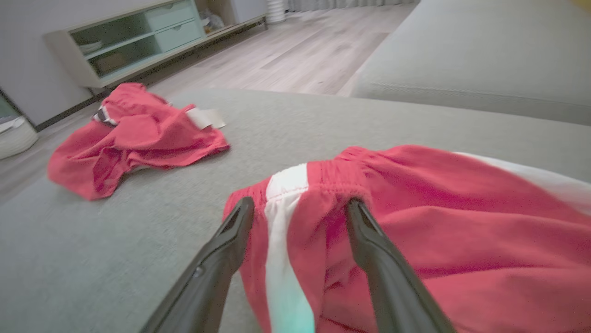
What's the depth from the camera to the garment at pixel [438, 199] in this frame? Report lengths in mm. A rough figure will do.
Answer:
Seen from the camera, the garment at pixel [438, 199] lies at a depth of 141 millimeters.
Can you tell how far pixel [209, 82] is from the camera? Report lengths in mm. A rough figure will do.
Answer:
Measured from the camera, pixel [209, 82] is 1638 millimeters away.
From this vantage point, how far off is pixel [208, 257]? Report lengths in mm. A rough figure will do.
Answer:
From the viewpoint of this photo, pixel [208, 257] is 76 millimeters away.
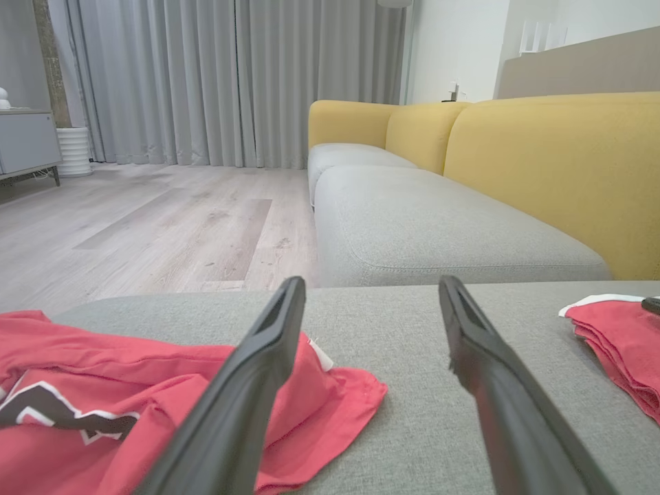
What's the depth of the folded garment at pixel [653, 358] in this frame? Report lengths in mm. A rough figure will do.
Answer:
Seen from the camera, the folded garment at pixel [653, 358] lies at a depth of 216 millimeters.
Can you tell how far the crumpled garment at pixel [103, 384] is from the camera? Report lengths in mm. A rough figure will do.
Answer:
Measured from the camera, the crumpled garment at pixel [103, 384] is 193 millimeters away.
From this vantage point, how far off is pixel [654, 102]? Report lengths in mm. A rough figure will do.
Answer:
From the viewpoint of this photo, pixel [654, 102] is 609 millimeters away.
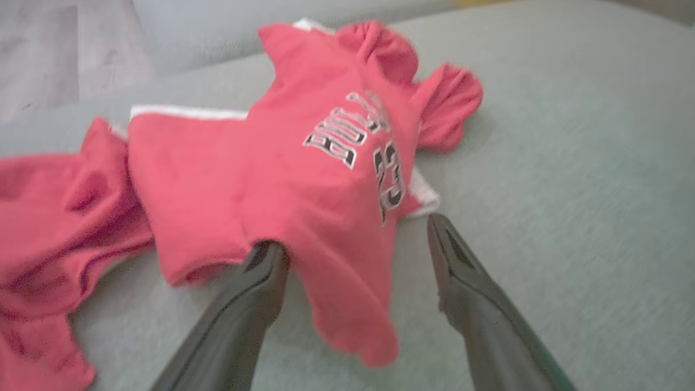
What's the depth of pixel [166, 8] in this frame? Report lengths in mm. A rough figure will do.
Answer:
Seen from the camera, pixel [166, 8] lies at a depth of 610 millimeters.
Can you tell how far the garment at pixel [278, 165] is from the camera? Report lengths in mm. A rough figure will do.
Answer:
Measured from the camera, the garment at pixel [278, 165] is 124 millimeters away.
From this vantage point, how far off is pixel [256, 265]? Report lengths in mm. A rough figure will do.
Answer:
From the viewpoint of this photo, pixel [256, 265] is 86 millimeters away.
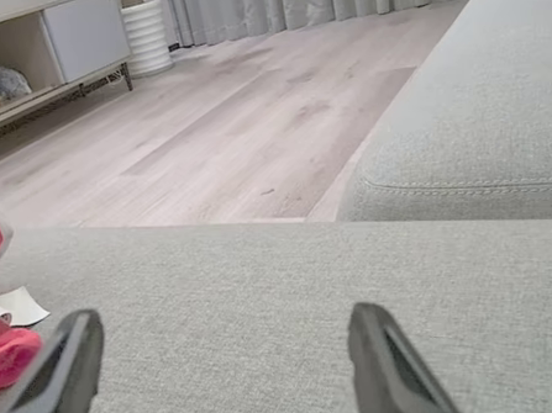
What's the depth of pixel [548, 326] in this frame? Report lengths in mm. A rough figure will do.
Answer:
Seen from the camera, pixel [548, 326] lies at a depth of 243 millimeters.
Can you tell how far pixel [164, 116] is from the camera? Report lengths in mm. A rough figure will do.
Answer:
Measured from the camera, pixel [164, 116] is 2480 millimeters away.
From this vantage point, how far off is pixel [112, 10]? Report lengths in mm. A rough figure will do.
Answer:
From the viewpoint of this photo, pixel [112, 10] is 2962 millimeters away.
